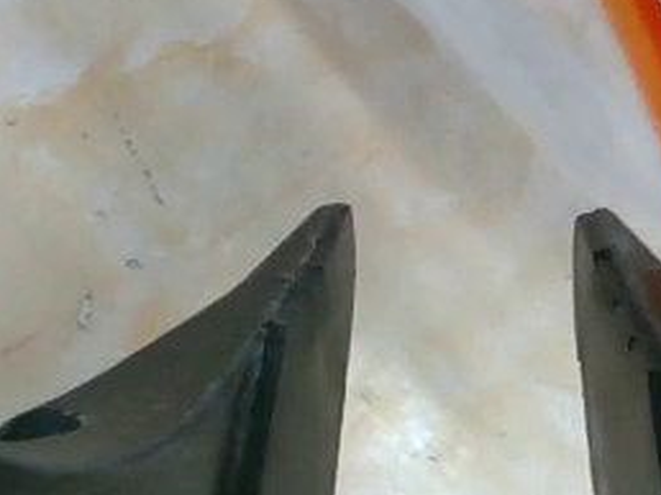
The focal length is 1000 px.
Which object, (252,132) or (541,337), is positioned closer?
(252,132)

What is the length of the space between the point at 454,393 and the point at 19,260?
100mm

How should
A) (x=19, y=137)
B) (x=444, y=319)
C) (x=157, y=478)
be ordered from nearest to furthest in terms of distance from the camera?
1. (x=157, y=478)
2. (x=19, y=137)
3. (x=444, y=319)

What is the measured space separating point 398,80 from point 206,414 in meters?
0.17

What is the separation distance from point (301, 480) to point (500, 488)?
0.457ft

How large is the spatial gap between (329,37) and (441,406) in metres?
0.09

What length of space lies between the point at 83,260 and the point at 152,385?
4.89 inches

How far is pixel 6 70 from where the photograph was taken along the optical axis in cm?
20.5

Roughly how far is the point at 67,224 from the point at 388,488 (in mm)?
90

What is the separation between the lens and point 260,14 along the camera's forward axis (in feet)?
0.74

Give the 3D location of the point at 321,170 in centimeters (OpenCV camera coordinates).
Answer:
(-0.2, -1.8, 22.9)

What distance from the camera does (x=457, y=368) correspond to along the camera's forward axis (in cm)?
23.8

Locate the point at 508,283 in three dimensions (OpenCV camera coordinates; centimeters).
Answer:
(4.4, 0.9, 24.5)

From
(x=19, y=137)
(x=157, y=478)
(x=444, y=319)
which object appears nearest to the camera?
(x=157, y=478)

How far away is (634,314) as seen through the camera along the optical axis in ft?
0.33

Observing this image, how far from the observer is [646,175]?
264 millimetres

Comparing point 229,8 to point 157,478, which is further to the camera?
point 229,8

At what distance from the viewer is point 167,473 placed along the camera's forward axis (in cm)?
6.5

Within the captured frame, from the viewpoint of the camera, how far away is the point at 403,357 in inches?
9.19

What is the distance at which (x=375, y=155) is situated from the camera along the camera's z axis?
9.22 inches

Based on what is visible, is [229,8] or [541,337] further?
[541,337]

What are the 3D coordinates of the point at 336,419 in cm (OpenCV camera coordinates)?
(0.1, 2.3, 14.1)

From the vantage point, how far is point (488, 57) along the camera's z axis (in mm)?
247
